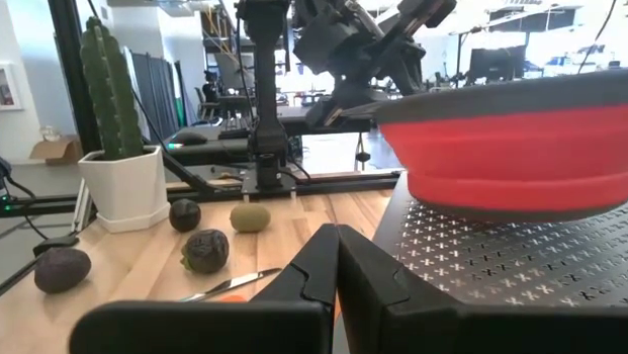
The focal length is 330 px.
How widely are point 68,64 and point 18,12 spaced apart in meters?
5.17

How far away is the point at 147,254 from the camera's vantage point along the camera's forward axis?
51.7 centimetres

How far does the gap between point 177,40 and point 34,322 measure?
5705 mm

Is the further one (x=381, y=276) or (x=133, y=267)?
(x=133, y=267)

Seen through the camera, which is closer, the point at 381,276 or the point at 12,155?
the point at 381,276

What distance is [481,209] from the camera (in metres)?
0.21

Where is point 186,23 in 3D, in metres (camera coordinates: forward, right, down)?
(5.171, -2.023, -2.429)

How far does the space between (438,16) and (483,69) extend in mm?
5097

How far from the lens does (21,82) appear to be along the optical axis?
13.988 feet

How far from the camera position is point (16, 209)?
0.70 metres

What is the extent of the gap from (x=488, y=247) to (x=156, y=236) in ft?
1.79

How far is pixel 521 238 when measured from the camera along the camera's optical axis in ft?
0.71

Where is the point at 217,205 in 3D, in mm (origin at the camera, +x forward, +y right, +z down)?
(723, -213, 64)

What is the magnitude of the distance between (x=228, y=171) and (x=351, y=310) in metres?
1.06

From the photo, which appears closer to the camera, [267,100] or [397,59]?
[397,59]

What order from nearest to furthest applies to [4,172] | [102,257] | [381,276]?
[381,276]
[102,257]
[4,172]

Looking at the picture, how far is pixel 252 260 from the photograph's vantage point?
1.614ft

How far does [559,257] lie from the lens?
0.19 meters

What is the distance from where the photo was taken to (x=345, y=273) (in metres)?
0.09

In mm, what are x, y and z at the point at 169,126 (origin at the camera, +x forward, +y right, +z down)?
(5480, -2435, -840)

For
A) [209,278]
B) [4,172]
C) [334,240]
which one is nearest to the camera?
[334,240]

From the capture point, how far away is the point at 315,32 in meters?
0.30

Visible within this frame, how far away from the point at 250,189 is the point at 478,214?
1.973 ft
